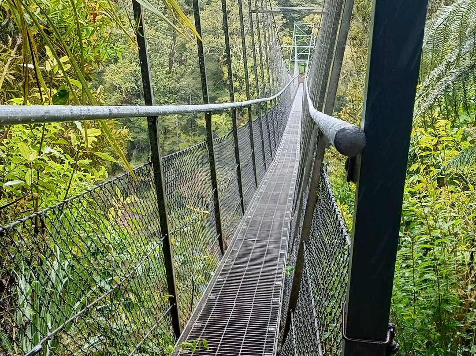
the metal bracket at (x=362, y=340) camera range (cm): 139.5
